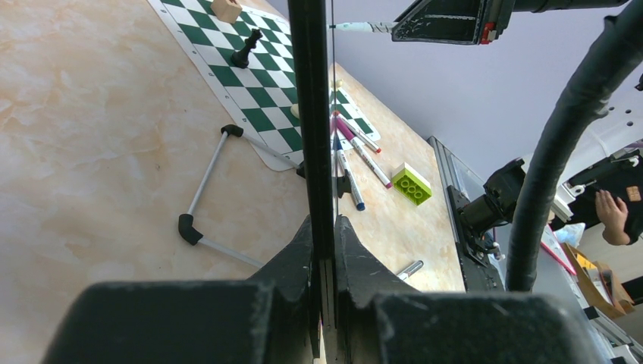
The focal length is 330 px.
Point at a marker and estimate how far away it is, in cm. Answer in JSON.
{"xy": [342, 128], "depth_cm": 54.6}
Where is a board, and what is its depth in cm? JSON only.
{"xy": [255, 91], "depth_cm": 44.6}
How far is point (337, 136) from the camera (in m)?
0.50
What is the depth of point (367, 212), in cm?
44.9
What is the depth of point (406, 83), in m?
0.81
